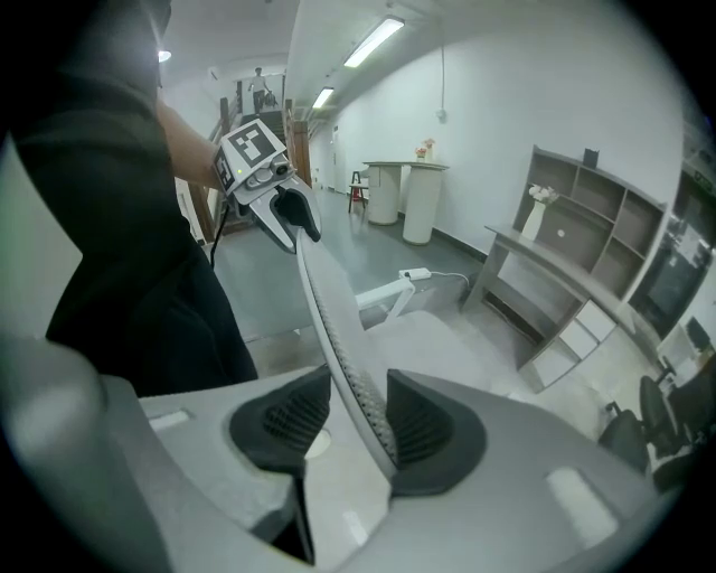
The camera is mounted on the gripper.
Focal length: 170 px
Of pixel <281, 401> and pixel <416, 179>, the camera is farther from pixel <416, 179>.
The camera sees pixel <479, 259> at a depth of 142 cm.
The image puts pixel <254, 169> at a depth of 18 cm.
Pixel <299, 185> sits 25 cm from the camera.
